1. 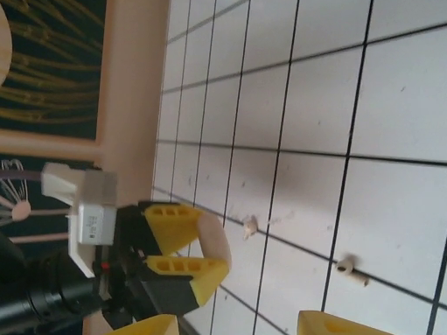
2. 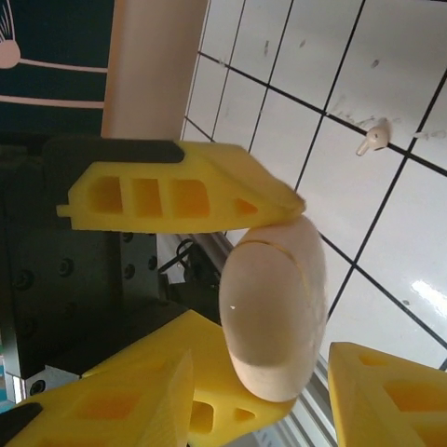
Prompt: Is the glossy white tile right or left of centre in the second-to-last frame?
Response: right

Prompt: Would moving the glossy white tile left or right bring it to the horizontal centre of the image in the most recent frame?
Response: left

